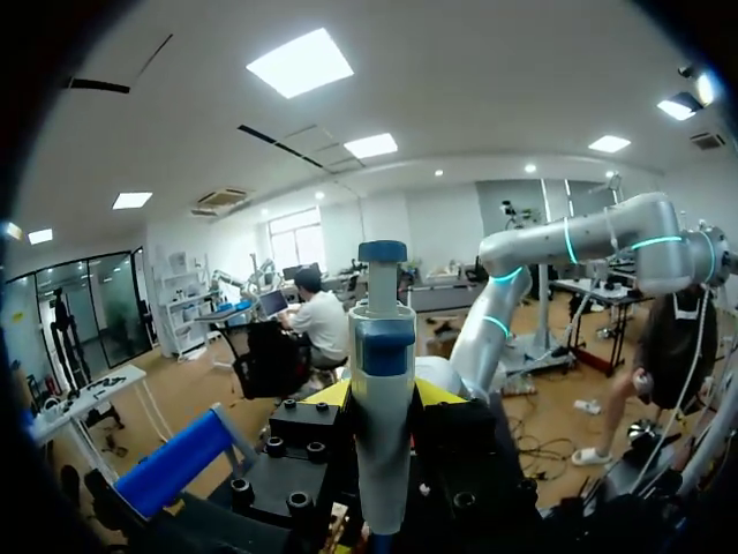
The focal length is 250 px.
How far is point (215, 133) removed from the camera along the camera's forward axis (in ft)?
5.067

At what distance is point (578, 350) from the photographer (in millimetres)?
1844

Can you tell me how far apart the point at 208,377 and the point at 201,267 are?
8.630ft

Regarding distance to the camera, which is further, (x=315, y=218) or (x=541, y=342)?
(x=315, y=218)

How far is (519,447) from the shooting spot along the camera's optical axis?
1.113 m

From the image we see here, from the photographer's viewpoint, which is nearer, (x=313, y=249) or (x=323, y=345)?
(x=323, y=345)

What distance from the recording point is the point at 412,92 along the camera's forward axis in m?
1.663

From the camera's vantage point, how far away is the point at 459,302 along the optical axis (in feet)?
6.150

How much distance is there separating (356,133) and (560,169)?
401.1cm

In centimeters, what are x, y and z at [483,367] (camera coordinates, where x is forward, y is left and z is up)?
(38.7, -18.0, -13.8)

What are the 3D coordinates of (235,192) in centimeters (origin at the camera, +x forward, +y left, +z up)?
(331.7, 240.0, 159.8)

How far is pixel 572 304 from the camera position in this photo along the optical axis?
10.079ft

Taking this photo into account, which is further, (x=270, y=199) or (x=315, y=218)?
(x=315, y=218)

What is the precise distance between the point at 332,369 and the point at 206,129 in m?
2.494

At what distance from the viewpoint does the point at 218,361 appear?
3017mm

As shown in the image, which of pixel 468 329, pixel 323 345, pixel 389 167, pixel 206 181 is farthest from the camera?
pixel 389 167

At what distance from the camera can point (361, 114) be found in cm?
199.5

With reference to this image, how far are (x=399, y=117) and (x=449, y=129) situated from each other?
2.462 ft

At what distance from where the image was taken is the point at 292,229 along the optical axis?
574.0 centimetres

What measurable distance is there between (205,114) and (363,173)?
273.0cm

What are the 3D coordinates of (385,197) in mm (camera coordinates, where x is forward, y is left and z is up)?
(5108, -111, 1982)

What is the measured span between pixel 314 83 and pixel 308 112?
1.643ft

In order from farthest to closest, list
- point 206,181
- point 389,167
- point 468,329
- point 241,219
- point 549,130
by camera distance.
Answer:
point 241,219 → point 389,167 → point 206,181 → point 549,130 → point 468,329
